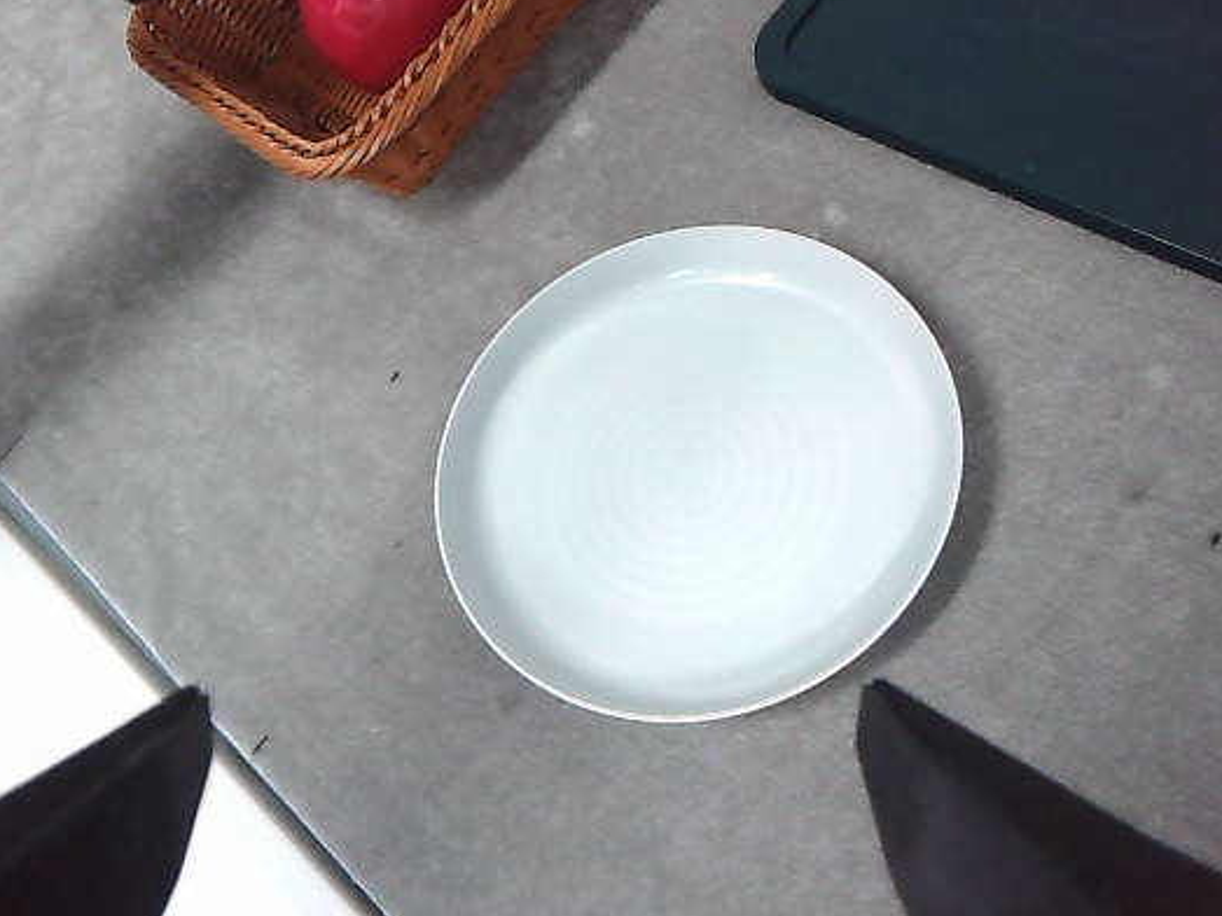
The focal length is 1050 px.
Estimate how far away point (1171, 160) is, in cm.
35.3
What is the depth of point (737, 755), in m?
0.337
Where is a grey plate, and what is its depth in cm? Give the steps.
Pixel: (697, 468)
Edge pixels: (435, 474), (961, 474)
Size in the image = 961 − 435 = 526 px
True size ≈ 18.5 cm
Depth = focal length × true size / size in the image = 1050 × 18.5 / 526 = 36.9 cm
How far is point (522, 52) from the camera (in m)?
0.476
